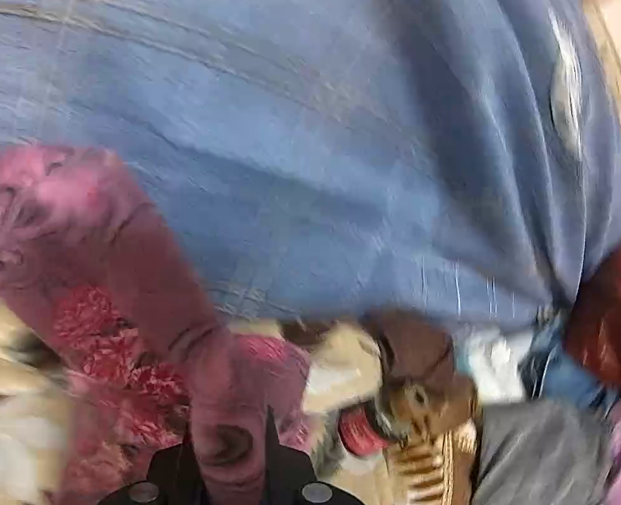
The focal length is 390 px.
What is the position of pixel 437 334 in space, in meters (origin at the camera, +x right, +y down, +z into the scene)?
(0.130, 0.077, 0.372)

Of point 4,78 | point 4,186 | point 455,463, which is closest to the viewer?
point 4,186

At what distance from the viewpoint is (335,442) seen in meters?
0.338

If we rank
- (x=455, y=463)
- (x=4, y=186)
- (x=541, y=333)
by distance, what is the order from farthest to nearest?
(x=541, y=333) → (x=455, y=463) → (x=4, y=186)

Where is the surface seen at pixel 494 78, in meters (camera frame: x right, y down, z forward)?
(0.121, -0.113, 0.212)

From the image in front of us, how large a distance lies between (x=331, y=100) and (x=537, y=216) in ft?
0.782

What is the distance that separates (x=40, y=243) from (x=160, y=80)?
112 millimetres

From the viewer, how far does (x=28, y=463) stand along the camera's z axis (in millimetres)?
174

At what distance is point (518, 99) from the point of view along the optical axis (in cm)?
23.0

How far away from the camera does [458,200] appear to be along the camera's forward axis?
0.302 m

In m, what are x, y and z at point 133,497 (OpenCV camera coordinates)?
(-0.035, 0.050, 0.061)

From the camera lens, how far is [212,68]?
0.184 m

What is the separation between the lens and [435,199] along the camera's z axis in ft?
0.985

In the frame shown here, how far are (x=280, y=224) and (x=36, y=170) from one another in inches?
6.35

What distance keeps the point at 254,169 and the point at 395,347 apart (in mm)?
208

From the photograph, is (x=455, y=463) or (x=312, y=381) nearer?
(x=312, y=381)

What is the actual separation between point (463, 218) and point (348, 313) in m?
0.130

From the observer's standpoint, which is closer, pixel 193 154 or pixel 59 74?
pixel 59 74

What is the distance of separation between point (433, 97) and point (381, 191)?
0.077m

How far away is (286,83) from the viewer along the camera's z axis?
20.4cm

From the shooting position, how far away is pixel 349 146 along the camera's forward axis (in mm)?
242

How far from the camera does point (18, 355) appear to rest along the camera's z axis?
19.4 centimetres

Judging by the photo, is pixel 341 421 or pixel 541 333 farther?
pixel 541 333
